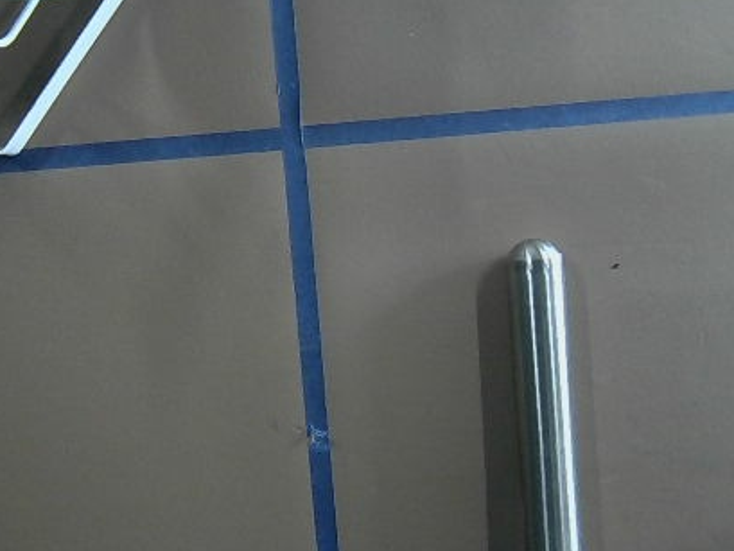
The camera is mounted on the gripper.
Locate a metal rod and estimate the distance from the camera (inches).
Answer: 550,449, 14.1 inches
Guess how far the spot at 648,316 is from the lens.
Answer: 14.6 inches
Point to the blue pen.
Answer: blue pen not found
